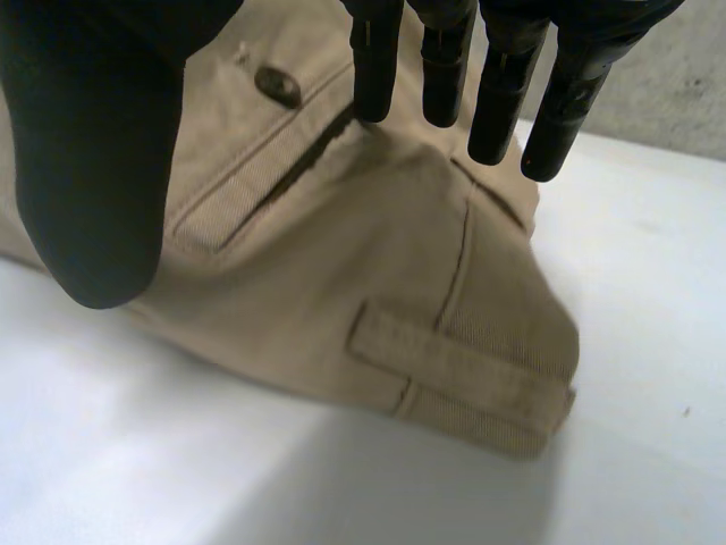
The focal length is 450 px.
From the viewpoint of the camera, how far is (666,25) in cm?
49.8

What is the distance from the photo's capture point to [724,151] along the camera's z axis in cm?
51.2

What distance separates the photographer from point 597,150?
50.4 cm

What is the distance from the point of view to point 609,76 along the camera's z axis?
0.543m

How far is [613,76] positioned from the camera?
54.0cm

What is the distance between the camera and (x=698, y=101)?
0.508 meters

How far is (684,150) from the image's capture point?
1.743ft
